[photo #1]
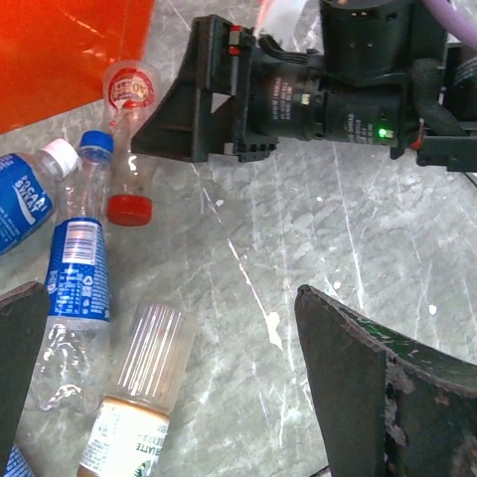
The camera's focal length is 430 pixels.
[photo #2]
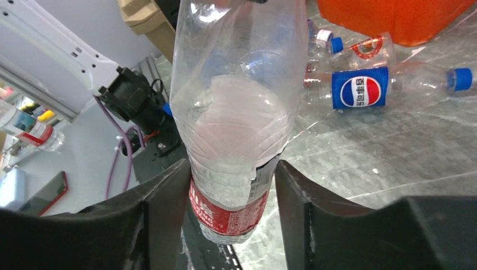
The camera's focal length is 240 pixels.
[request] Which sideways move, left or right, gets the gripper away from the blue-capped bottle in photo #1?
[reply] right
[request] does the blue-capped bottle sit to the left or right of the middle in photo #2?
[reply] right
